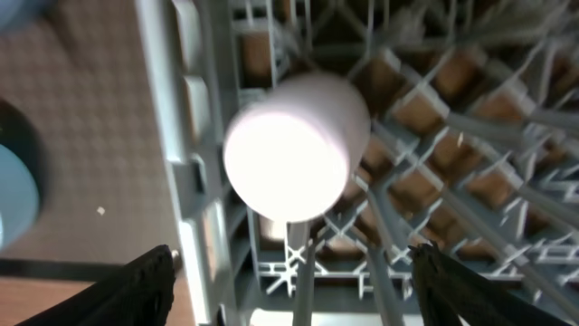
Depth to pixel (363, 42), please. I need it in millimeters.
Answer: Around 196 mm.
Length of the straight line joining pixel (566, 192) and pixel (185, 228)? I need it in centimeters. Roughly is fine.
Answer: Around 25 cm.
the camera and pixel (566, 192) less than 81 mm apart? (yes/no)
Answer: No.
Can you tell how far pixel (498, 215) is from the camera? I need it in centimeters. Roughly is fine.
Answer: Around 21 cm.
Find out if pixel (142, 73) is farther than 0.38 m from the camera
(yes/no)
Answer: No.
